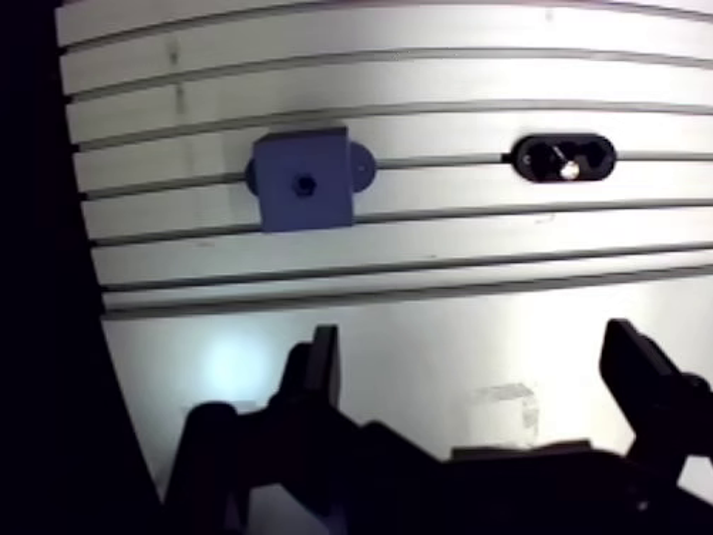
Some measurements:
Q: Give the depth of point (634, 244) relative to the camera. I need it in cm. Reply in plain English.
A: Point (634, 244) has a depth from the camera of 51.7 cm.
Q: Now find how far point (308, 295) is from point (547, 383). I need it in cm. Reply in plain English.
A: The real-world distance between point (547, 383) and point (308, 295) is approximately 27.4 cm.
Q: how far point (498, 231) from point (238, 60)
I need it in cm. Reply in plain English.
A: The 3D distance between point (498, 231) and point (238, 60) comes to 29.2 cm.
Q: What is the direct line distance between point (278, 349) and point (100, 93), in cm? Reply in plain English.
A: Taking depth into account, point (278, 349) and point (100, 93) are 31.3 cm apart.
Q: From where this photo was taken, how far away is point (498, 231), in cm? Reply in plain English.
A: Point (498, 231) appears at a camera distance of 51.3 cm.
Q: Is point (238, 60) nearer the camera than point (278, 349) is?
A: Yes
